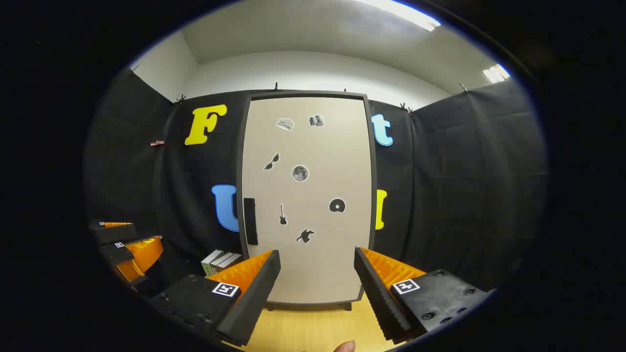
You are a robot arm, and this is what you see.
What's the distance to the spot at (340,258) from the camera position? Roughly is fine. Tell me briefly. About 16 inches from the camera.
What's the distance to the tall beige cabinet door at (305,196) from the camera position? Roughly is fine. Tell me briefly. About 16 inches from the camera.
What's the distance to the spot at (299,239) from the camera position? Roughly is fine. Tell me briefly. About 16 inches from the camera.
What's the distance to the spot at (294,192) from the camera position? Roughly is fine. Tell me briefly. About 16 inches from the camera.
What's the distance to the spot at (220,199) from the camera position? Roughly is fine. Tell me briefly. About 30 inches from the camera.
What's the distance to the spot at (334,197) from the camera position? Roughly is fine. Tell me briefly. About 16 inches from the camera.
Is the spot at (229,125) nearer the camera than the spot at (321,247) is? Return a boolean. false
